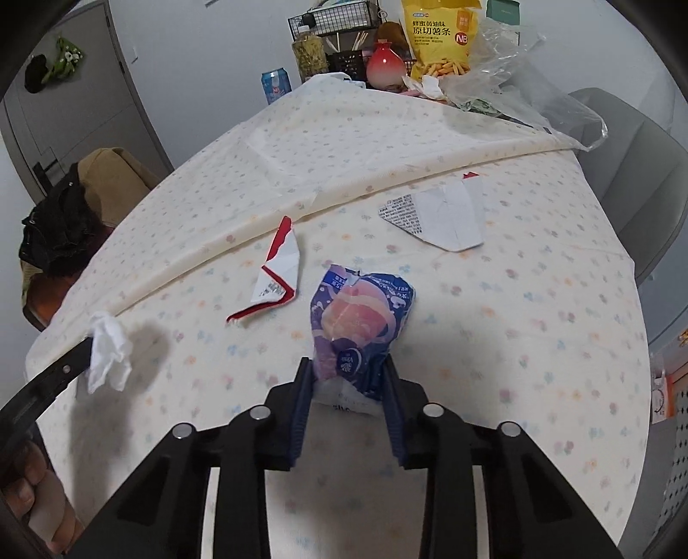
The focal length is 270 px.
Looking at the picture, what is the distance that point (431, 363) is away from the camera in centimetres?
13.5

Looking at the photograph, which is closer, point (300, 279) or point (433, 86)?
point (300, 279)

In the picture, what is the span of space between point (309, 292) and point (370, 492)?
4.99 inches

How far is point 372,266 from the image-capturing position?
0.587 ft

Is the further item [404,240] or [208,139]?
[208,139]

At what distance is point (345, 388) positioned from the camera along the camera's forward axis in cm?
11.3

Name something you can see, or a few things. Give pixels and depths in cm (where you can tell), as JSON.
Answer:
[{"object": "bottle", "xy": [310, 53]}, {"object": "yellow snack bag", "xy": [443, 38]}, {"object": "clear plastic bag", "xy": [524, 90]}, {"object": "blue can", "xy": [275, 86], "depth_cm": 45.9}, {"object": "purple tissue pack", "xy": [361, 318], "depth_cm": 12.0}, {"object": "grey chair", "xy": [628, 171]}]

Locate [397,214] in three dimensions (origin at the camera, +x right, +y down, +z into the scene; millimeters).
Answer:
(41, -61, 191)

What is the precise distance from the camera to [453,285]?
0.527ft

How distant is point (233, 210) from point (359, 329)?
0.681ft

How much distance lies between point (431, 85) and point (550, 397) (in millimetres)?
638

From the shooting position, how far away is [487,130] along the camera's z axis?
30.0 cm

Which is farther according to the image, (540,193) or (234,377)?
(540,193)

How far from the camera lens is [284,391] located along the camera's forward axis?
0.308ft

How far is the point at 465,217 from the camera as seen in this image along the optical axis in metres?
0.164

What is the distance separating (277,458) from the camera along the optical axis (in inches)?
2.53

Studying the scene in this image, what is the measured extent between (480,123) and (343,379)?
0.429 meters

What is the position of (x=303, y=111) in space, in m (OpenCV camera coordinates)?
(-0.065, -0.296, 0.346)
